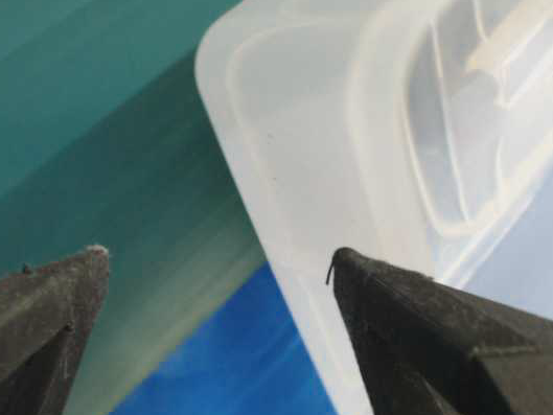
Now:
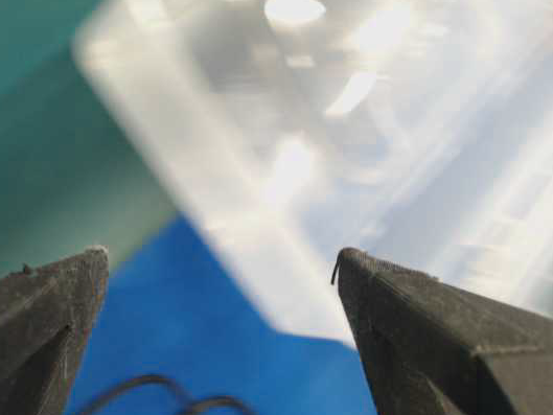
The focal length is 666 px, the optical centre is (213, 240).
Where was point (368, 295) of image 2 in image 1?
on the gripper
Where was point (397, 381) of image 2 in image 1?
on the gripper
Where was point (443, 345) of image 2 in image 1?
on the gripper
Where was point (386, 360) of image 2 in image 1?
on the gripper
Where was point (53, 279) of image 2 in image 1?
on the gripper
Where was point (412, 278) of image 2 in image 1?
on the gripper
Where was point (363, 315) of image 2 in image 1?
on the gripper
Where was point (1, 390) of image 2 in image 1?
on the gripper
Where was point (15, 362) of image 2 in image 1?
on the gripper
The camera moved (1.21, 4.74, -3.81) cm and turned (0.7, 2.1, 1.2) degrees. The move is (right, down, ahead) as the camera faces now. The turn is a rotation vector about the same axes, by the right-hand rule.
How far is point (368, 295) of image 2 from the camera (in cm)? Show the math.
Match in image 1: it moves with the camera, so can't triangulate
Depth by eye ≈ 14.0 cm
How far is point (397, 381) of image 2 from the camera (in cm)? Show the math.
Match in image 1: it moves with the camera, so can't triangulate
Depth by eye ≈ 13.4 cm
